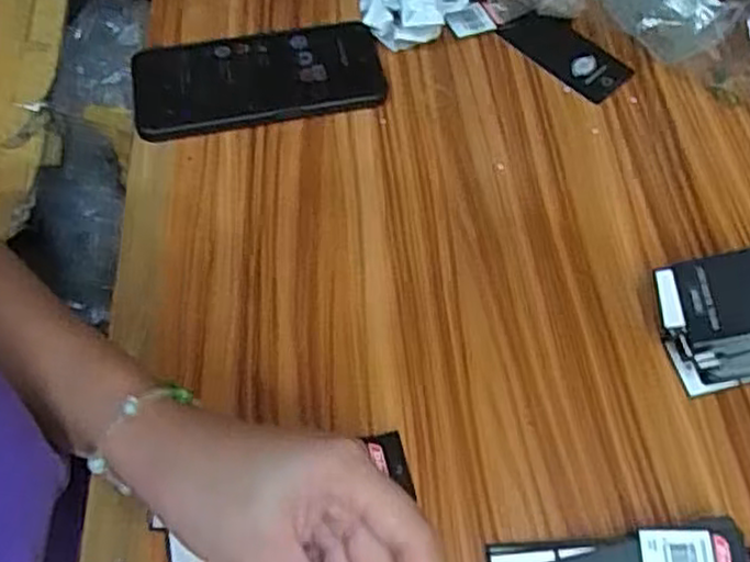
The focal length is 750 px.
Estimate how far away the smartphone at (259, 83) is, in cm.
52.7
